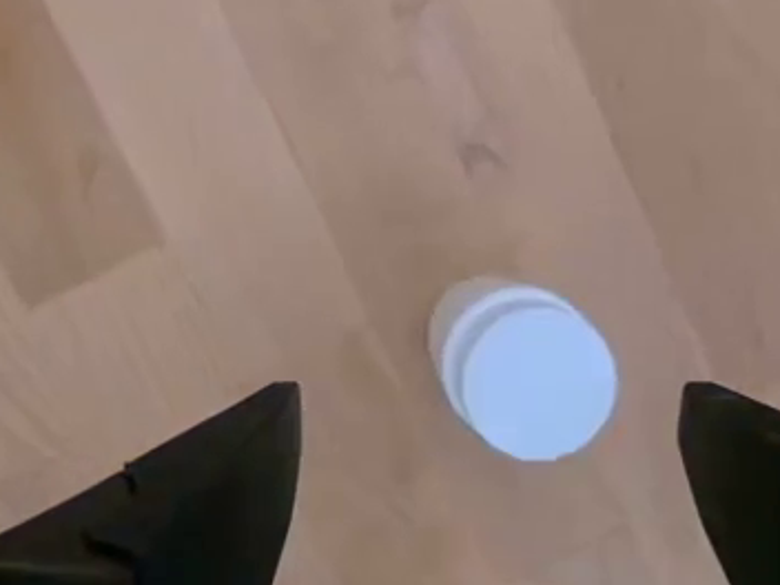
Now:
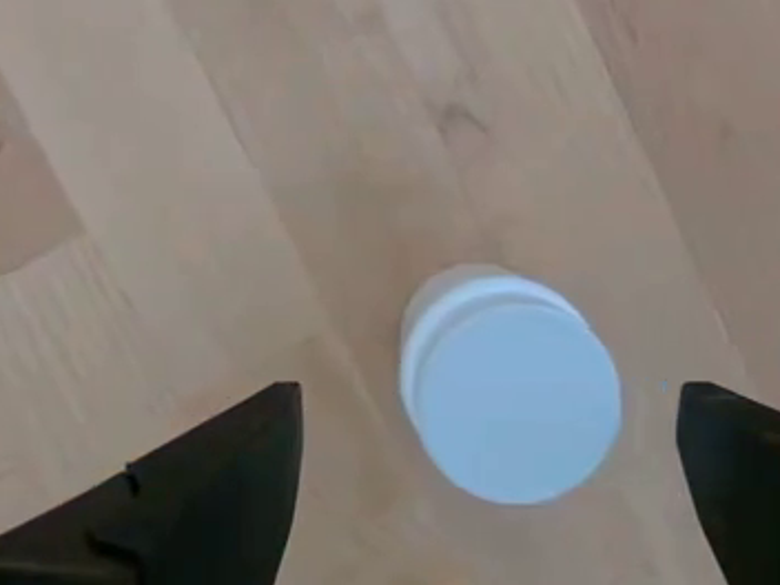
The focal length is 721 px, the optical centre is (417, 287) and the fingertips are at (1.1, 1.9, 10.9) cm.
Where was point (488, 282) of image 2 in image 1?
[511, 290]
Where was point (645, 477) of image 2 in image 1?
[630, 449]
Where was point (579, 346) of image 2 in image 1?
[583, 342]
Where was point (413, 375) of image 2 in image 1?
[453, 366]
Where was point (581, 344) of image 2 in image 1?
[585, 340]
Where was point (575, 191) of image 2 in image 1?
[575, 216]
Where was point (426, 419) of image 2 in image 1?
[468, 404]
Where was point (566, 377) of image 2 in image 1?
[579, 362]
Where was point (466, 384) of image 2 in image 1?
[502, 368]
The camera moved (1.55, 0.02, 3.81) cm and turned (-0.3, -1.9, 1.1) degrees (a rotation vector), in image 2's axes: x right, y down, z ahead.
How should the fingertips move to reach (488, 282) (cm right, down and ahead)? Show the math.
Same point in image 1: (511, 290)
Lens distortion: small
Without the rotation = (511, 290) rotated by (0.3, 1.9, -1.1) degrees = (535, 284)
Disparity in x = 535 − 488 = 47 px
Pixels from centre = 535 − 417 = 118 px
Depth = (focal length × move right − pixels from centre × move ahead) ÷ disparity = (721 × 1.55 − 118 × 3.81) ÷ 47 = (1117.55 − 449.58) ÷ 47 = 667.97 ÷ 47 = 14.2 cm
Right of the camera = (x − centre x) × depth ÷ focal length = (488 − 417) × 14.2 ÷ 721 = 1.4 cm
Down from the camera = (y − centre y) × depth ÷ focal length = (282 − 287) × 14.2 ÷ 721 = -0.1 cm
From the fingertips = (right, down, depth) − fingertips = (1.4, -0.1, 14.2) − (1.1, 1.9, 10.9) = (0.3, -2.0, 3.3) cm
Between the fingers? no
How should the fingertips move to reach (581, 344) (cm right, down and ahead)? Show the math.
Same point in image 1: (585, 340)
Lens distortion: small
Without the rotation = (585, 340) rotated by (0.3, 1.9, -1.1) degrees = (611, 333)
Disparity in x = 611 − 581 = 30 px
Pixels from centre = 611 − 417 = 194 px
Depth = (focal length × move right − pixels from centre × move ahead) ÷ disparity = (721 × 1.55 − 194 × 3.81) ÷ 30 = (1117.55 − 739.14) ÷ 30 = 378.41 ÷ 30 = 12.6 cm
Right of the camera = (x − centre x) × depth ÷ focal length = (581 − 417) × 12.6 ÷ 721 = 2.9 cm
Down from the camera = (y − centre y) × depth ÷ focal length = (344 − 287) × 12.6 ÷ 721 = 1.0 cm
From the fingertips = (right, down, depth) − fingertips = (2.9, 1.0, 12.6) − (1.1, 1.9, 10.9) = (1.8, -0.9, 1.7) cm
Between the fingers? no
